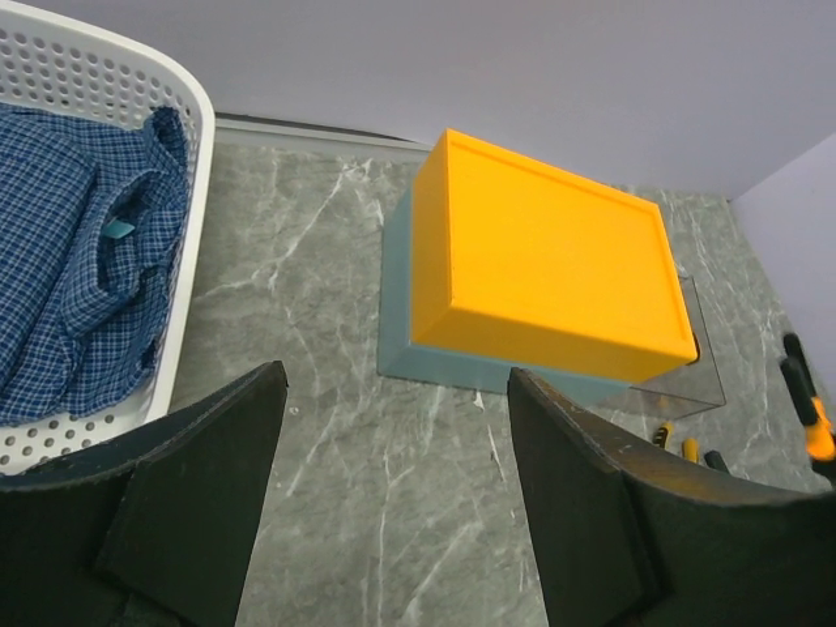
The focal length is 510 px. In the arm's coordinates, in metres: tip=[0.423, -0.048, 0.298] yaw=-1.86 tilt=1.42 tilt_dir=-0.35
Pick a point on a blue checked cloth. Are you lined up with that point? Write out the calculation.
Blue checked cloth: pixel (85, 293)
Going straight down, the gripper lands at: (257, 515)
Offset right in the image: about -0.137 m
Offset up in the image: about 0.110 m
Image right, in the arm's axes = (cos(yaw), sin(yaw)) = (cos(-1.86), sin(-1.86)) = (-0.285, -0.958)
Image up, in the arm's axes = (-sin(yaw), cos(yaw)) = (0.958, -0.285)
Move = offset right * image right + offset up * image up = -0.137 * (-0.285, -0.958) + 0.110 * (0.958, -0.285) = (0.144, 0.100) m
New position = tip + move = (0.423, -0.048) + (0.144, 0.100) = (0.567, 0.052) m
Distance to move = sqrt(0.144^2 + 0.100^2) = 0.175 m
Lined up (within 0.02 m)? 0.175 >= 0.02, so no
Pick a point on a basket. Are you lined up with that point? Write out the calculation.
Basket: pixel (65, 65)
Going straight down, the gripper lands at: (257, 515)
Offset right in the image: about -0.211 m
Offset up in the image: about 0.307 m
Image right, in the arm's axes = (cos(yaw), sin(yaw)) = (cos(-1.86), sin(-1.86)) = (-0.285, -0.958)
Image up, in the arm's axes = (-sin(yaw), cos(yaw)) = (0.958, -0.285)
Move = offset right * image right + offset up * image up = -0.211 * (-0.285, -0.958) + 0.307 * (0.958, -0.285) = (0.354, 0.115) m
New position = tip + move = (0.423, -0.048) + (0.354, 0.115) = (0.777, 0.067) m
Distance to move = sqrt(0.354^2 + 0.115^2) = 0.372 m
Lined up (within 0.02 m)? 0.372 >= 0.02, so no
